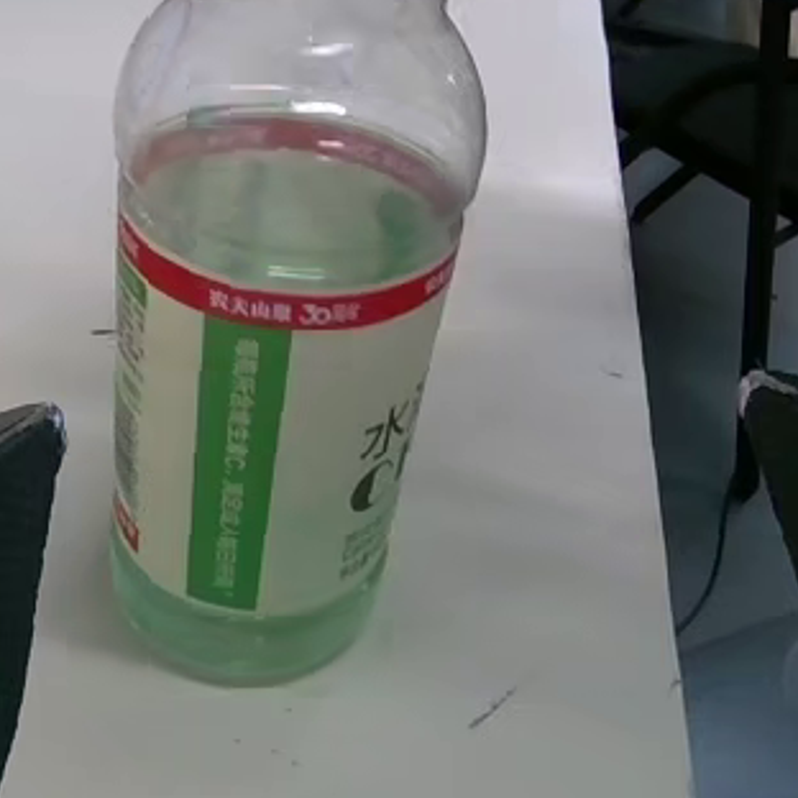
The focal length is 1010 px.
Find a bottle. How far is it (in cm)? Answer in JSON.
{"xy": [297, 111], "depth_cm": 14.8}
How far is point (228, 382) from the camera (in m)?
0.17
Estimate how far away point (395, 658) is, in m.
0.22
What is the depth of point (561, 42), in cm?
51.9
